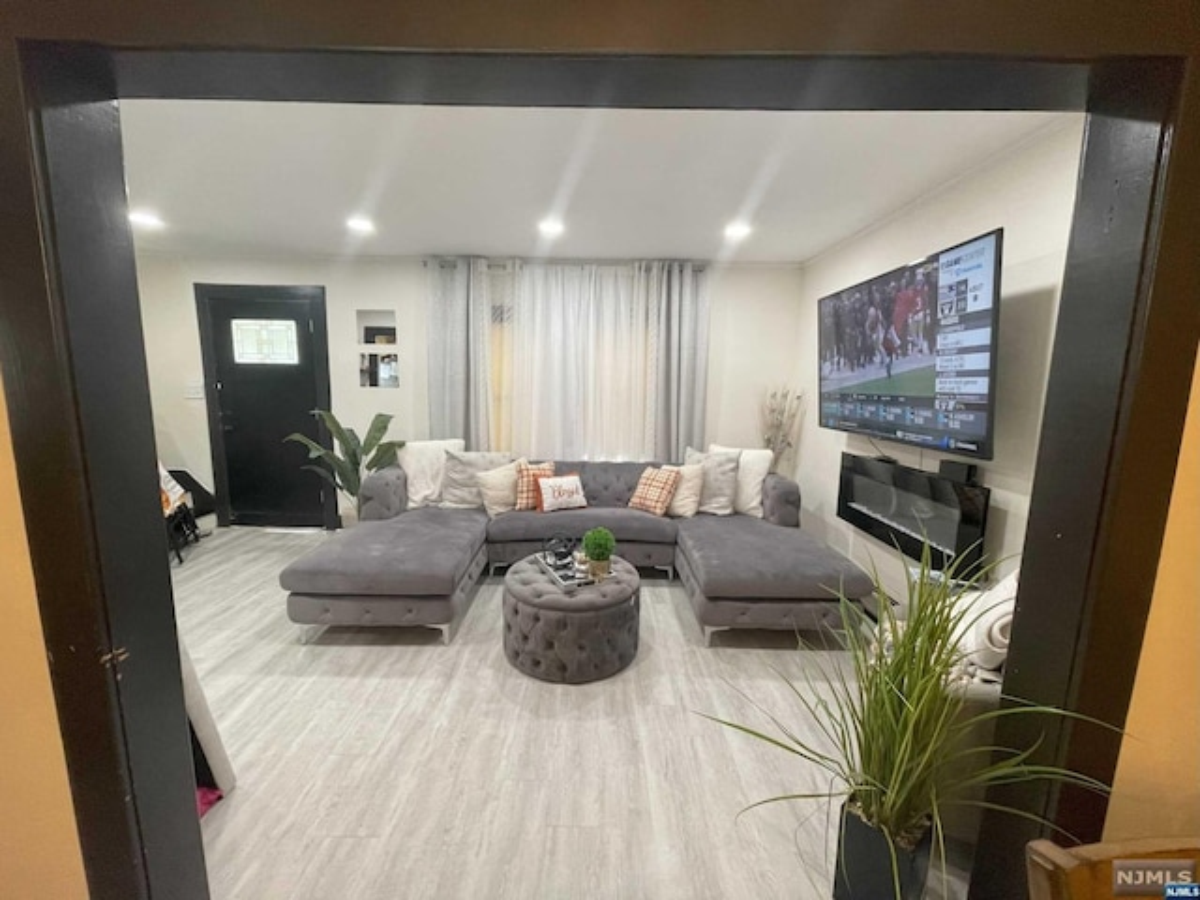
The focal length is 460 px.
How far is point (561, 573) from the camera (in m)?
2.416
